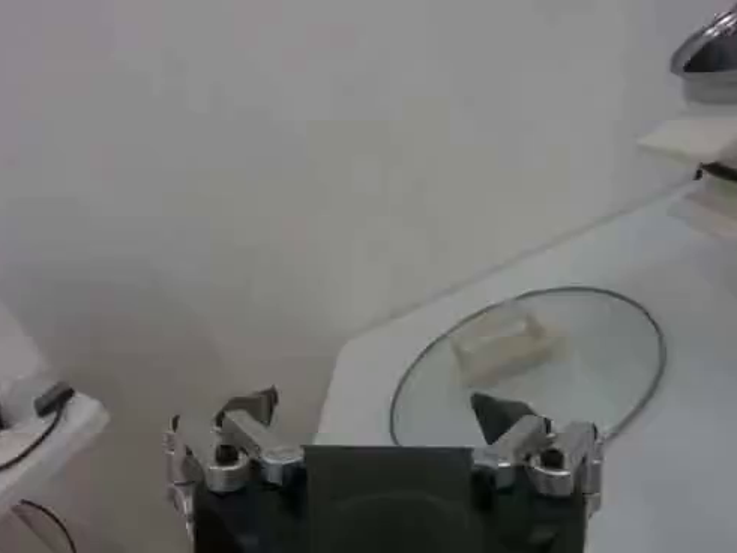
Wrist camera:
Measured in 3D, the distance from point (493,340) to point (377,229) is 11 in.
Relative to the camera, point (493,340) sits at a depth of 20 in.
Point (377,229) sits 29 in from the camera.
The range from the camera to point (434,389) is 22 in.
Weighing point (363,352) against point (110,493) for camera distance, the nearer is point (363,352).
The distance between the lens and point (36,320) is 35 in.
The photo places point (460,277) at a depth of 30 in.
